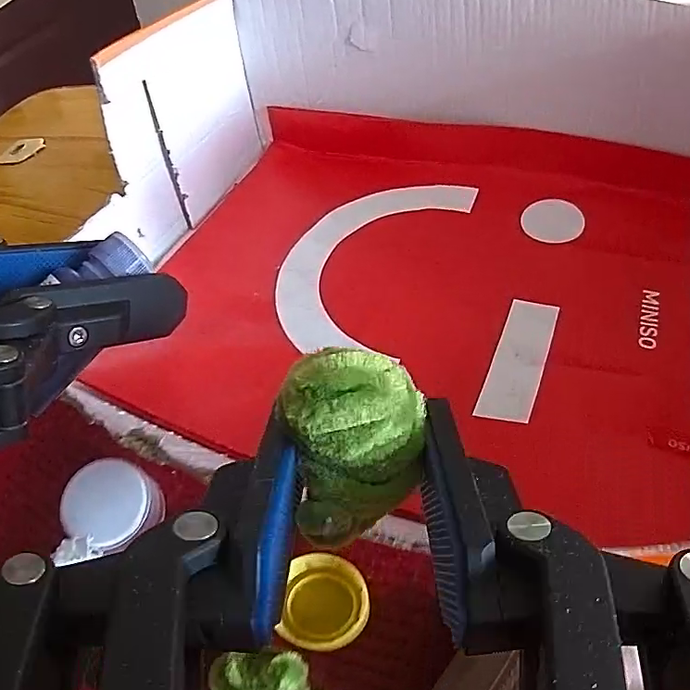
For the fuzzy green toy to end up at the white lid, does it shift right or left?
left

in the photo, does the fuzzy green toy have to go down or up to get to the yellow cap near (x=326, y=601)?
down

Hey, can you tell me if the fuzzy green toy is narrower than 10 mm? Answer yes or no.
no

Toward the white lid: must the yellow cap near (x=326, y=601) shift left or right in the frame?
left

Is the fuzzy green toy closer to the camera than the white lid? Answer closer if so, farther if not.
closer

What is the depth of the fuzzy green toy relative to the yellow cap near (x=326, y=601), as seen from the camera: closer or farther?
closer

